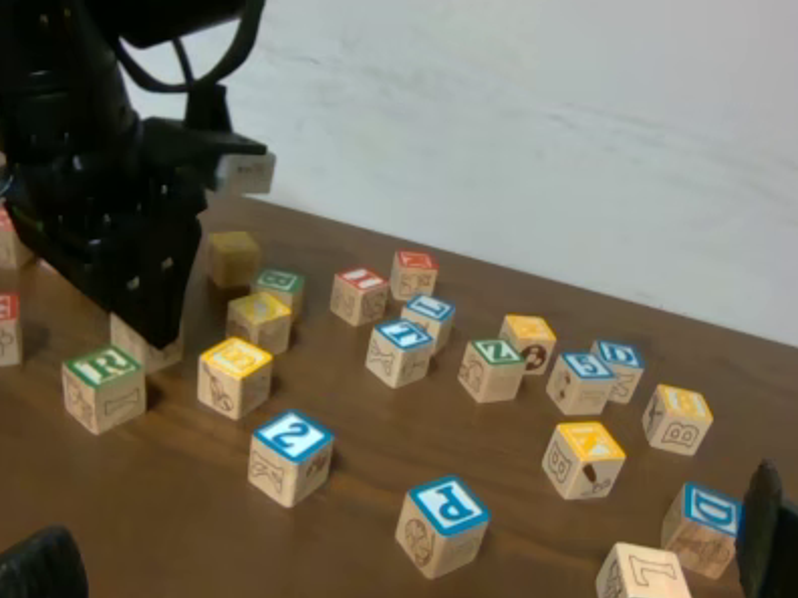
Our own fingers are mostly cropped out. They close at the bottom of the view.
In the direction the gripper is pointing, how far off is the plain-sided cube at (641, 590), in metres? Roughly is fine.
Counting only the direction the gripper points, the plain-sided cube at (641, 590) is ahead of the jaw tips by 0.14 metres.

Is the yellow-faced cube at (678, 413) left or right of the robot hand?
Compared with the jaws, the yellow-faced cube at (678, 413) is off to the right.

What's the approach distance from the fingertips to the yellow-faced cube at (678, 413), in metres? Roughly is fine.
Looking down the gripper's axis, the fingertips are behind the yellow-faced cube at (678, 413) by 0.28 metres.

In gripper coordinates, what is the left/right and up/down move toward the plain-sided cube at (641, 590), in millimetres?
To line the gripper up with the plain-sided cube at (641, 590) in its own frame, it should move 102 millimetres to the right and 145 millimetres down.

